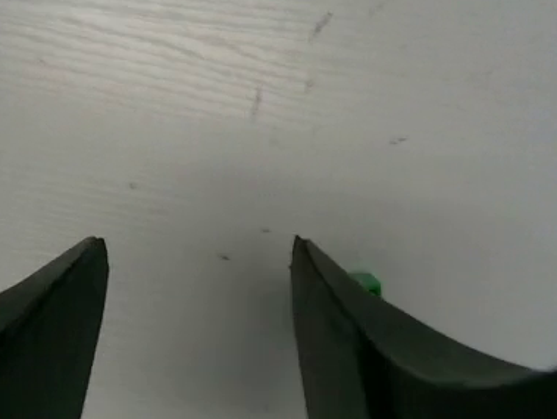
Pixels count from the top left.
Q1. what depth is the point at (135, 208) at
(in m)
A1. 0.253 meters.

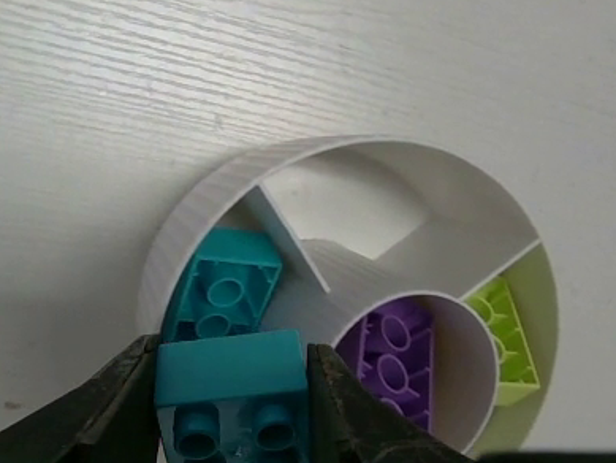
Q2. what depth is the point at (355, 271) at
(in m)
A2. 0.203 meters.

